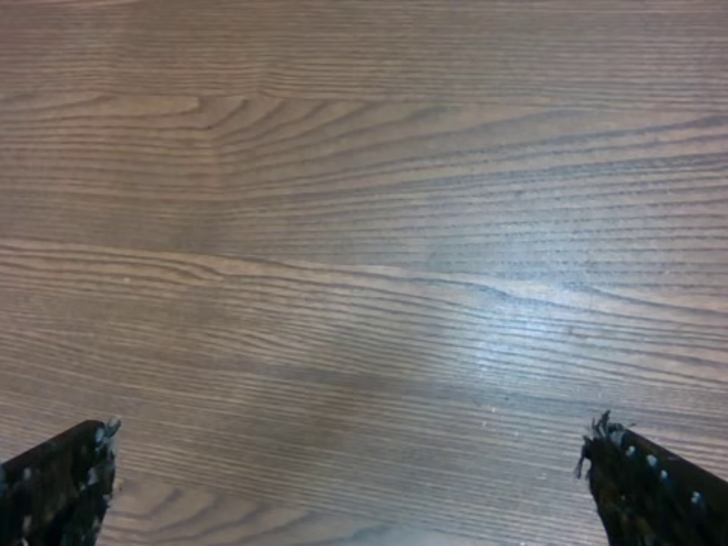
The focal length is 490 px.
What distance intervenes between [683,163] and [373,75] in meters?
0.216

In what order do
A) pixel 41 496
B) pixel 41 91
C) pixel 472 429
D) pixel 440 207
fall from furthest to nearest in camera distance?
pixel 41 91 > pixel 440 207 > pixel 472 429 > pixel 41 496

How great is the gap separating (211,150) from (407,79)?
0.153 metres

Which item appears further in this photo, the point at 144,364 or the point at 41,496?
the point at 144,364

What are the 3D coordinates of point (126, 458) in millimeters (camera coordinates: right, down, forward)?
(-165, 129, 337)

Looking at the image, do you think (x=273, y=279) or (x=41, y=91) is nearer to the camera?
(x=273, y=279)

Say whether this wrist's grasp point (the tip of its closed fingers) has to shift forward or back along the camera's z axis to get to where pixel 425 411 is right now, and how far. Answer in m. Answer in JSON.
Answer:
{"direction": "forward", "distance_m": 0.220}

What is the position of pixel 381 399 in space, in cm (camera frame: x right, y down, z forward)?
(1.1, 8.2, 32.0)

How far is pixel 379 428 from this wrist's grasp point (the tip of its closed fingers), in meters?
0.233

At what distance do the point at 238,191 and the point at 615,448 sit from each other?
0.314 meters

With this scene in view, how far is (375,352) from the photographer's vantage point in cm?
32.6

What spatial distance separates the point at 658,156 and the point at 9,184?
1.573ft

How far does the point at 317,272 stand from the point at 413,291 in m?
0.067

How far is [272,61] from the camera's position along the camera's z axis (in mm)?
371

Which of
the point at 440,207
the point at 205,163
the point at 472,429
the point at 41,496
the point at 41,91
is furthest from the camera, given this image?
the point at 41,91

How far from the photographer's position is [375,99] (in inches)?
13.98

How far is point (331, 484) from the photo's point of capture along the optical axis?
316 millimetres

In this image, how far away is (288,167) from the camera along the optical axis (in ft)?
1.165

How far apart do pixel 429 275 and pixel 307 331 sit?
91mm

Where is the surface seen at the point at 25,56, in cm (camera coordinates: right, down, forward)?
(-28.4, -18.1, 40.4)

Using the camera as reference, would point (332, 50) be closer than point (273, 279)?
No

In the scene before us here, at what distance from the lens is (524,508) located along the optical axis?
29.9cm

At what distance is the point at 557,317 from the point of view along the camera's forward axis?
315mm

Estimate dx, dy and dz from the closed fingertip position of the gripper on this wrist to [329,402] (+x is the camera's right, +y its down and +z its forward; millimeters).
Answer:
(-20, 52, 229)

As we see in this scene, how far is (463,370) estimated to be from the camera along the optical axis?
1.038 ft

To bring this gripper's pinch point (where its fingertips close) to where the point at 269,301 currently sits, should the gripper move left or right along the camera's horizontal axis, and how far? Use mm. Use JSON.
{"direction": "left", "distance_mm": 63}

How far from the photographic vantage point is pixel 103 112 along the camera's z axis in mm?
384
